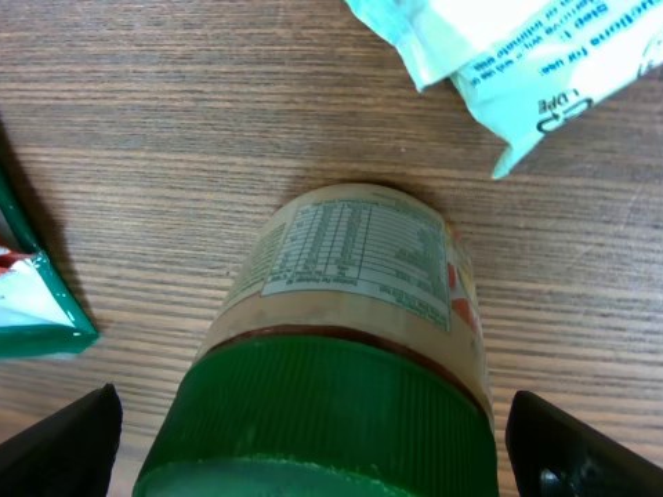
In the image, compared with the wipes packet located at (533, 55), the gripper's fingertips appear lower.
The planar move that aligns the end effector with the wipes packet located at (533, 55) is 3.5 centimetres right and 6.9 centimetres up.
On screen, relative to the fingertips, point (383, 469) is lower.
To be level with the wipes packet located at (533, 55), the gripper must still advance 0.6 centimetres.
